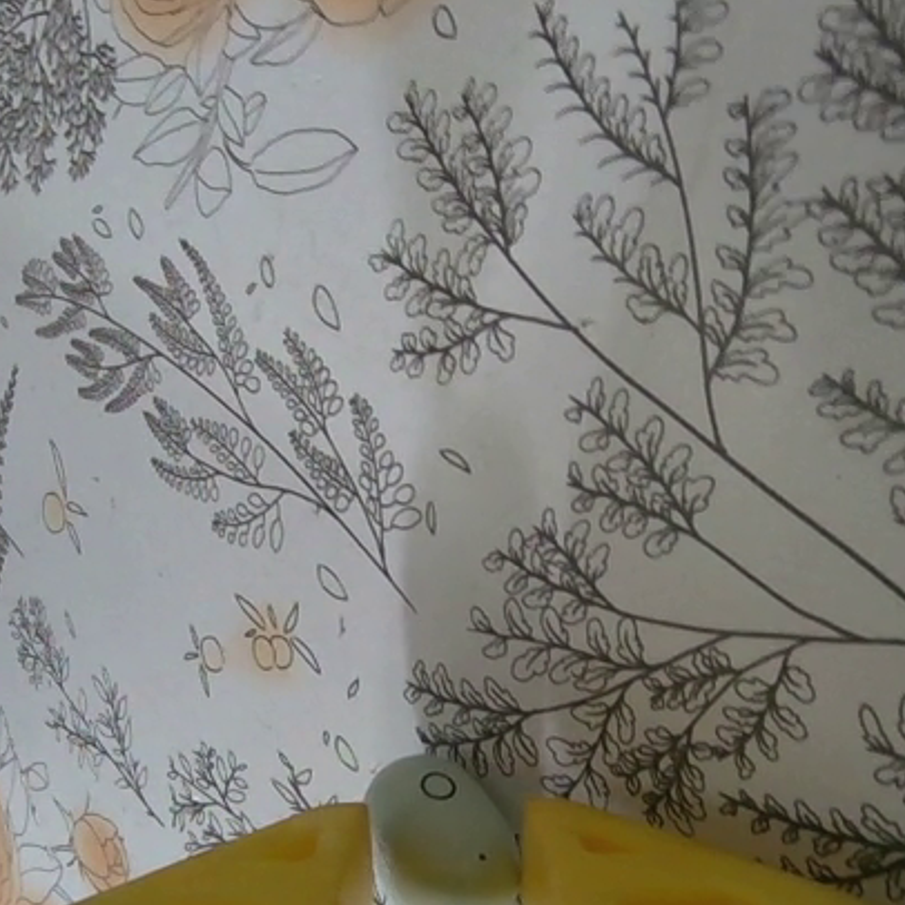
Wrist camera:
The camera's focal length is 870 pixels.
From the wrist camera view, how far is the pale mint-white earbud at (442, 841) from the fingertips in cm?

0.7 centimeters

